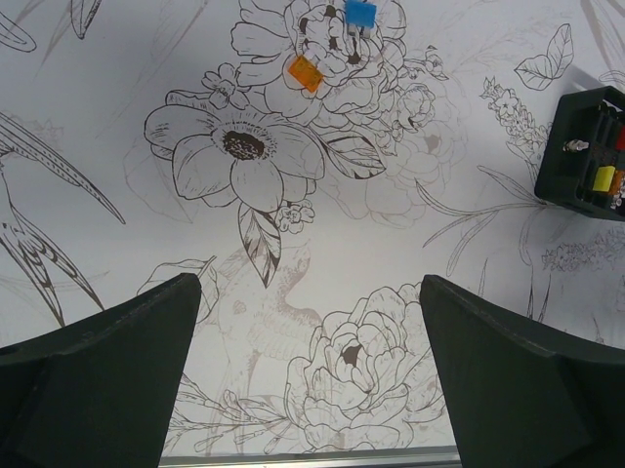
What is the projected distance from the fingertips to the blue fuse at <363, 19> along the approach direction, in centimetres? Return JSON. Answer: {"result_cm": 16.0}
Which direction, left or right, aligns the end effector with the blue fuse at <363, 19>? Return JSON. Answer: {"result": "right"}
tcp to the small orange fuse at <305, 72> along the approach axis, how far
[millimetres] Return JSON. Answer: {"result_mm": 129}
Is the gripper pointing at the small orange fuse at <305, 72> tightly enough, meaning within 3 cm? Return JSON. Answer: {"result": true}
